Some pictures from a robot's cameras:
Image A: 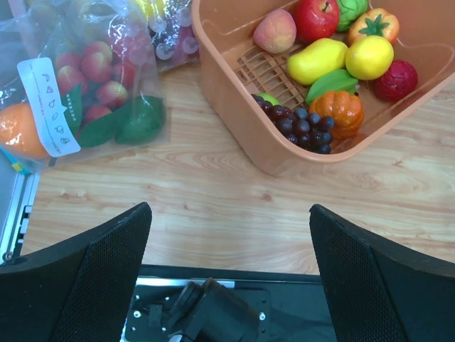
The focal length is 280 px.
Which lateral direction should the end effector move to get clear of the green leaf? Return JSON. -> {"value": "right"}
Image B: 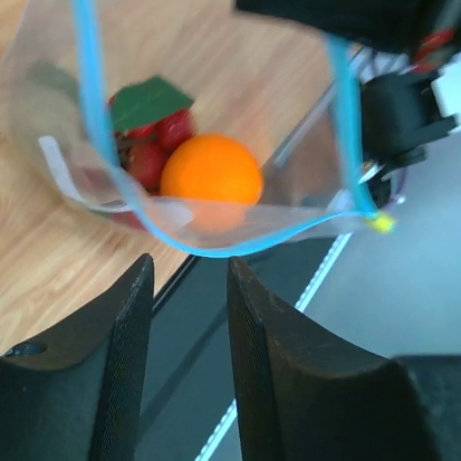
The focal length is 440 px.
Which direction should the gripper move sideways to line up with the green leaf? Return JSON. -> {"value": "left"}
